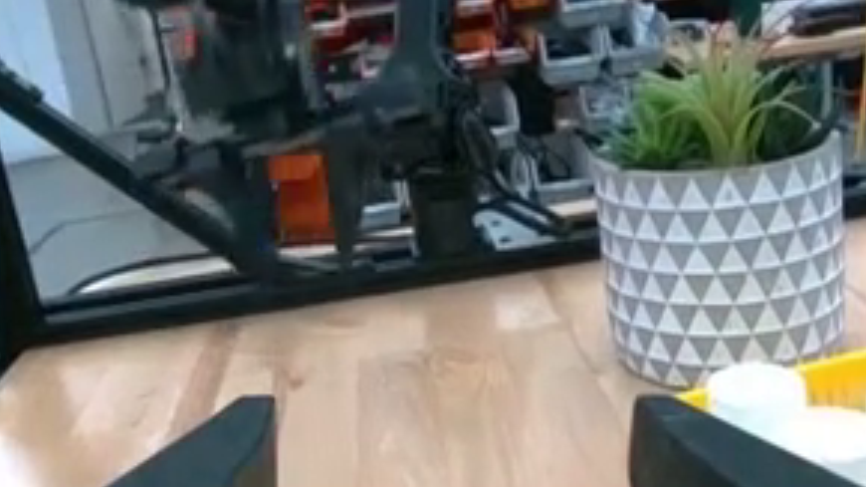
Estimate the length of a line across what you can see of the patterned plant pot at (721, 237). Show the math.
Actual span ≈ 12.6 cm
Edges: (607, 277), (844, 253)
Span in the image = √((844 − 607)² + (277 − 253)²) = 238 px
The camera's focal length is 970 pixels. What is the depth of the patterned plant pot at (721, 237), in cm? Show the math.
Depth = focal length × actual span / span in the image = 970 × 12.6 / 238 = 51.4 cm
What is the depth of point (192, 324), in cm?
79.3
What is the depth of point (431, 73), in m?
0.742
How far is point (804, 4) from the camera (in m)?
2.429
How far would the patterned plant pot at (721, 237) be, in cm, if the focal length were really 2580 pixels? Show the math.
Depth = focal length × actual span / span in the image = 2580 × 12.6 / 238 = 136.6 cm
